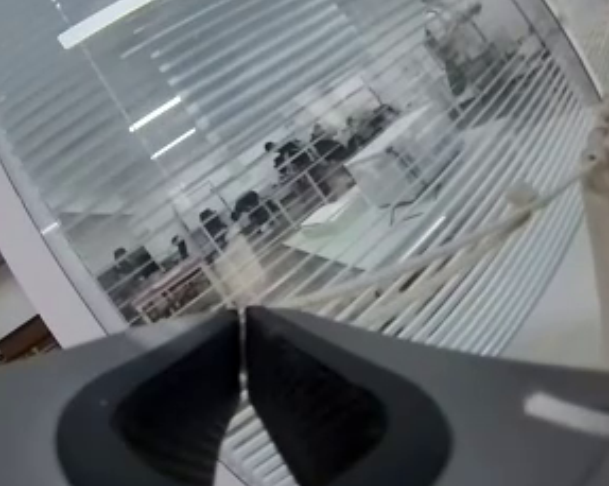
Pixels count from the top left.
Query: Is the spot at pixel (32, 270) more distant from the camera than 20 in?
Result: no
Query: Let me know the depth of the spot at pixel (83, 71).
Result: Roughly 29.8 cm from the viewpoint.
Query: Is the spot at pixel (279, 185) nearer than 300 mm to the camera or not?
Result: no
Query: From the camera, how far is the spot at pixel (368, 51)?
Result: Close to 44.0 cm.
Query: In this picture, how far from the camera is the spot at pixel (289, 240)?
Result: Its depth is about 41.6 cm.
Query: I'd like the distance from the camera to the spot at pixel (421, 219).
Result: 47.5 cm.
